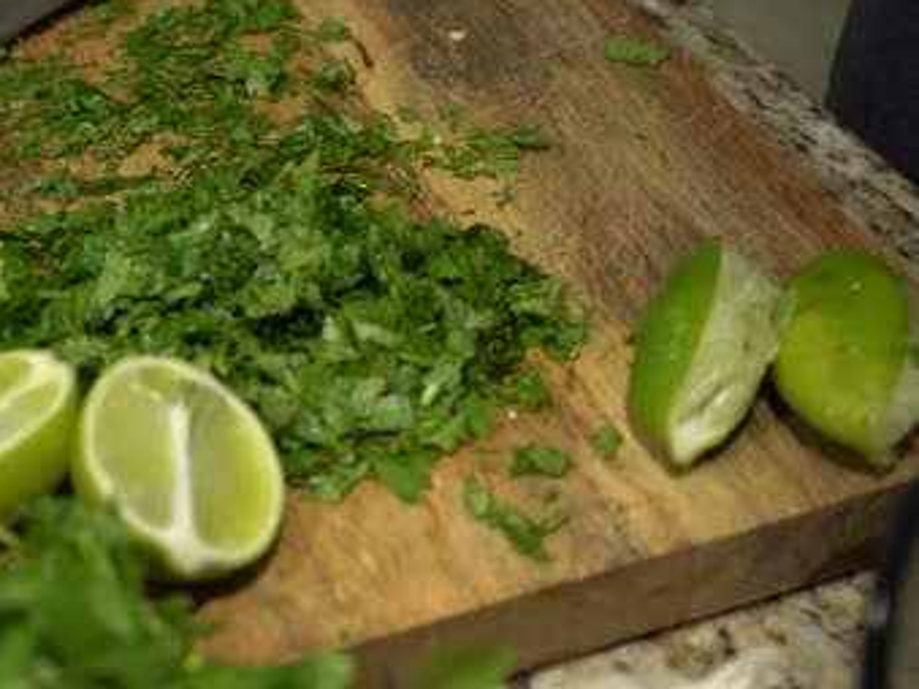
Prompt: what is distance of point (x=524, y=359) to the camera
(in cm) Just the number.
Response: 62.9

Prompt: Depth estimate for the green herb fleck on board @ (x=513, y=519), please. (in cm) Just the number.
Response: 58.6

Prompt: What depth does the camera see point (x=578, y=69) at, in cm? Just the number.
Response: 73.1

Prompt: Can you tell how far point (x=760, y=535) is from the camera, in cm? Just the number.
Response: 58.8

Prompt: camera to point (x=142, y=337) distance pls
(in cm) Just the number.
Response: 61.4

